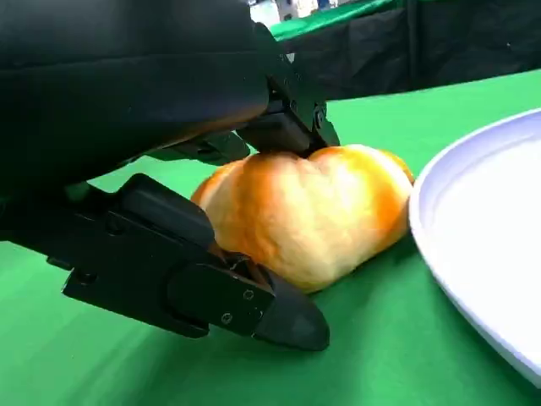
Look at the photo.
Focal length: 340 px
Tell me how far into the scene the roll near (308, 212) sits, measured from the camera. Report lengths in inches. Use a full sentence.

Seen from the camera, the roll near (308, 212) lies at a depth of 4.6 inches.

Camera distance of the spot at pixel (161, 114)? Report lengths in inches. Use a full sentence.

The range from the camera to the spot at pixel (161, 114) is 2.6 inches.

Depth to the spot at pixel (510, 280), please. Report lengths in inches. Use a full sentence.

Relative to the camera, the spot at pixel (510, 280) sits at a depth of 4.2 inches.

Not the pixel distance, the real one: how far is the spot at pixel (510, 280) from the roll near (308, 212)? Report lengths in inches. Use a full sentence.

As the crow flies, the spot at pixel (510, 280) to the roll near (308, 212) is 2.7 inches.

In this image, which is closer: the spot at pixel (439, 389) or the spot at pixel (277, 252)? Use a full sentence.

Of the spot at pixel (439, 389) and the spot at pixel (277, 252), the camera is closer to the spot at pixel (439, 389).

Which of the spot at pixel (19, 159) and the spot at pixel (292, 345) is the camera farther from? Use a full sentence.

Between the spot at pixel (19, 159) and the spot at pixel (292, 345), the object deeper in the scene is the spot at pixel (292, 345).

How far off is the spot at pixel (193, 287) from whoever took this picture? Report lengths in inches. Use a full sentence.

From the viewpoint of this photo, the spot at pixel (193, 287) is 3.2 inches away.

